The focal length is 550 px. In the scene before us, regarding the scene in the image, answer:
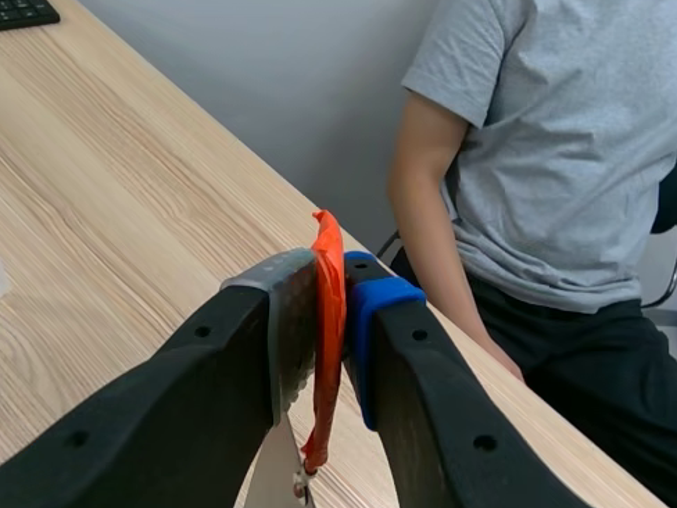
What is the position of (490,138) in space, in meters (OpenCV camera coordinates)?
(0.218, -0.166, 0.765)

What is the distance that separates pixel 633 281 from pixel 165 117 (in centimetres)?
72.4

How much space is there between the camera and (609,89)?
26.94 inches

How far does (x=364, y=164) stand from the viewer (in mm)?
1085

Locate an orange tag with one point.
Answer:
(328, 329)

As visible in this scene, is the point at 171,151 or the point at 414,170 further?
the point at 414,170

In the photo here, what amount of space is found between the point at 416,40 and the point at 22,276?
68.7cm

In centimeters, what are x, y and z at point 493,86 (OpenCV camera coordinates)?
(20.6, -22.3, 71.3)

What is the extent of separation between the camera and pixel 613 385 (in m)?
0.726

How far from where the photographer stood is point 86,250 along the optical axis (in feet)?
1.649

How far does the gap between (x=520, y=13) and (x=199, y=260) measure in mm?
495

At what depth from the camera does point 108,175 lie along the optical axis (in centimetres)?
56.6

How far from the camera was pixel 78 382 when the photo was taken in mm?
425

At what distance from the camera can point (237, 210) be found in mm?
580

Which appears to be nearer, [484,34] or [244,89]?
[484,34]

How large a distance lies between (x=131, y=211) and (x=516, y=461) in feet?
1.753

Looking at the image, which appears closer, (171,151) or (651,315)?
(171,151)

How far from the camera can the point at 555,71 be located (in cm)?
67.5
